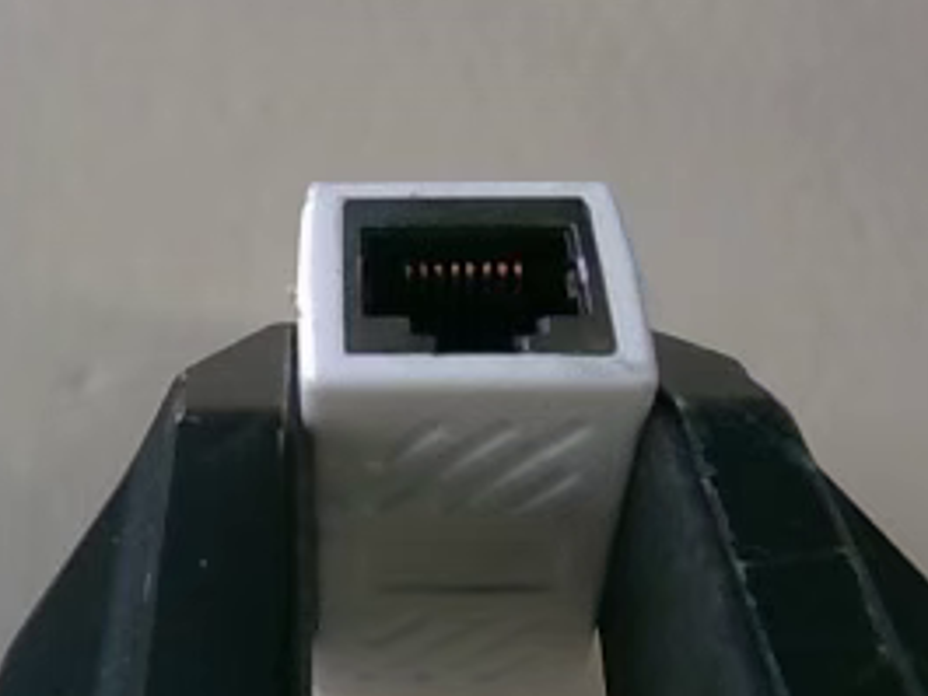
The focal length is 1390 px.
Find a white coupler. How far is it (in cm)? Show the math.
Location: (467, 403)
Edge pixels: (313, 442), (635, 442)
Span in pixels = 635 - 313 = 322 px
Actual span ≈ 1.9 cm
Distance = focal length · actual span / span in pixels = 1390 · 1.9 / 322 = 8.2 cm
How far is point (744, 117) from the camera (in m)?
0.14
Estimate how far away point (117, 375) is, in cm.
11.5
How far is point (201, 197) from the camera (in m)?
0.13
